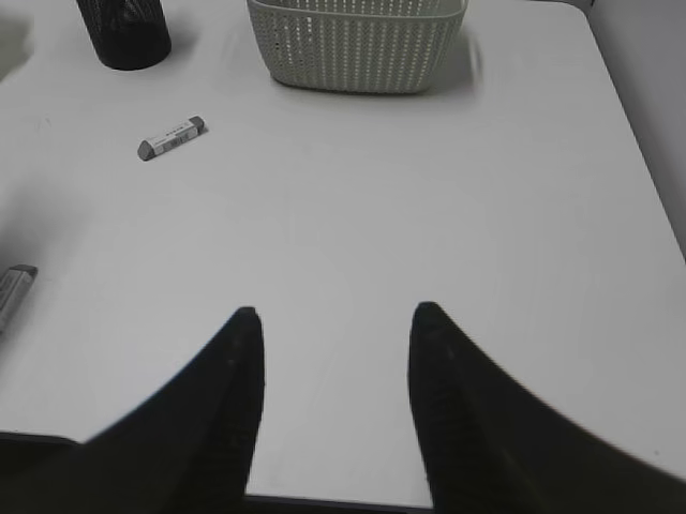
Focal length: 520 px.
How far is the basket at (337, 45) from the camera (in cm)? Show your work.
Physical span ≈ 18.0 cm
Opposite edges: (259, 47), (447, 47)
Span in pixels = 447 - 259 = 188 px
Distance from the camera = focal length · physical span / span in pixels = 520 · 18.0 / 188 = 49.8 cm
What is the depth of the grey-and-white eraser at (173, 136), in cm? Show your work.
Physical span ≈ 6.5 cm
Opposite edges: (139, 153), (203, 123)
Span in pixels = √((203 - 139)² + (153 - 123)²) = 71 px
Distance from the camera = focal length · physical span / span in pixels = 520 · 6.5 / 71 = 47.6 cm
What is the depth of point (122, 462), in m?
0.064
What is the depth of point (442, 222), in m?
0.435
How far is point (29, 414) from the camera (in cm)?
32.8
